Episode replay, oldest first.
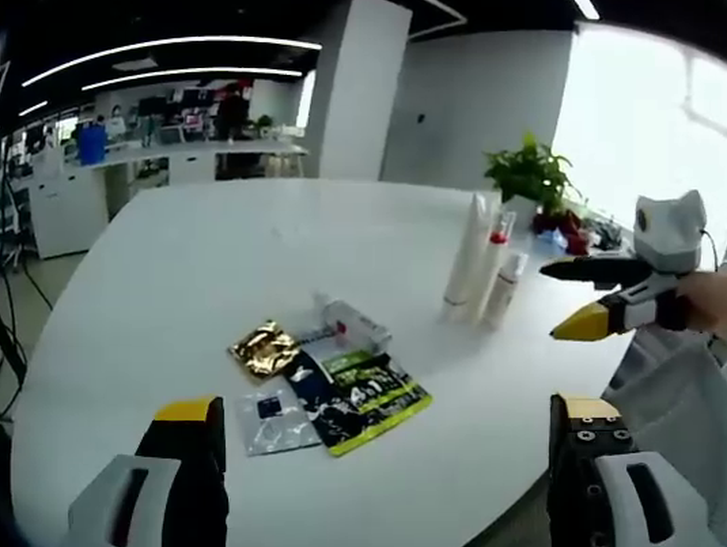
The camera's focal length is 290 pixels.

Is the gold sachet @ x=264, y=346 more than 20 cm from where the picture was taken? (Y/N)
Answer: Y
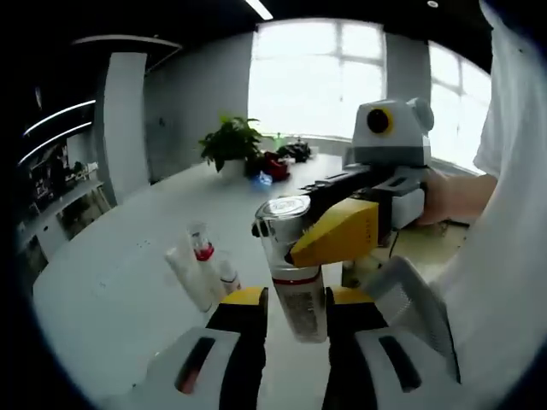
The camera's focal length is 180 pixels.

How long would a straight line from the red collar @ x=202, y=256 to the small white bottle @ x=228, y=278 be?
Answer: 5.6 cm
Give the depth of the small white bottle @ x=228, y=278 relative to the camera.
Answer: 27.6 cm
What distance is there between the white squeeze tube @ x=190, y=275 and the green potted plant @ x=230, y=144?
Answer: 78.1 cm
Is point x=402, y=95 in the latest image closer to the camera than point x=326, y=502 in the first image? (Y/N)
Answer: N
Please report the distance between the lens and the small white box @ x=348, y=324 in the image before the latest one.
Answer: 31.7 cm
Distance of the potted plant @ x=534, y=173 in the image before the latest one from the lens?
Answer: 86.8 cm
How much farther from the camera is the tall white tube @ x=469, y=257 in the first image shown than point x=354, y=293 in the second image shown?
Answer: 24.7 cm
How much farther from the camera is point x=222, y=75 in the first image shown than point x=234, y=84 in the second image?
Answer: 233.3 cm
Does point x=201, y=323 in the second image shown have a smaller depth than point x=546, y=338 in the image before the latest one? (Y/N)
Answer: Y
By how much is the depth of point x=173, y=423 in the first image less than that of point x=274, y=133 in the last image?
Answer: 207.6 cm
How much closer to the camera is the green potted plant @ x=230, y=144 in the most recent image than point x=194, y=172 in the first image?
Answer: 101.4 cm
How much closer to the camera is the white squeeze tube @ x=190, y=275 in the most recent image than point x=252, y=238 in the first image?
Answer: 31.5 cm
